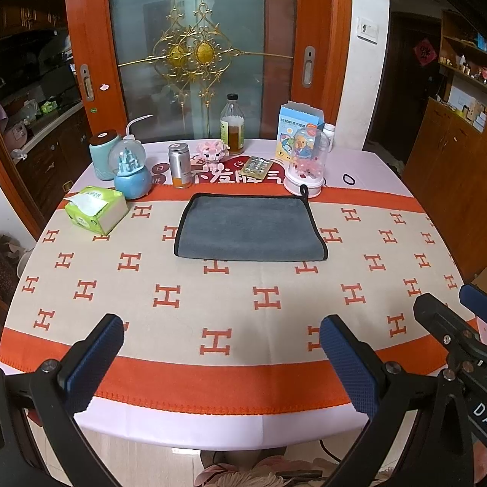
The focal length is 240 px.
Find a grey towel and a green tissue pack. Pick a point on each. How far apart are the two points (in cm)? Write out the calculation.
Grey towel: pixel (250, 228), depth ~ 47.9 cm
Green tissue pack: pixel (94, 209), depth ~ 45.9 cm
Gap in the image plane ~ 34.1 cm
Depth gap = 47.9 - 45.9 = 2.0 cm
Total distance = sqrt(gap in the image plane**2 + depth gap**2) = sqrt(34.1**2 + 2.0**2) = 34.2 cm
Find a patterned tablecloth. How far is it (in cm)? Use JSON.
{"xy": [220, 296], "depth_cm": 39.8}
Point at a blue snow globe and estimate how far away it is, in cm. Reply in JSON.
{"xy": [131, 171], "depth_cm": 52.6}
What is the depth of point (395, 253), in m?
0.446
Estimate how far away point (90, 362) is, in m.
0.074
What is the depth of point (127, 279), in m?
0.421
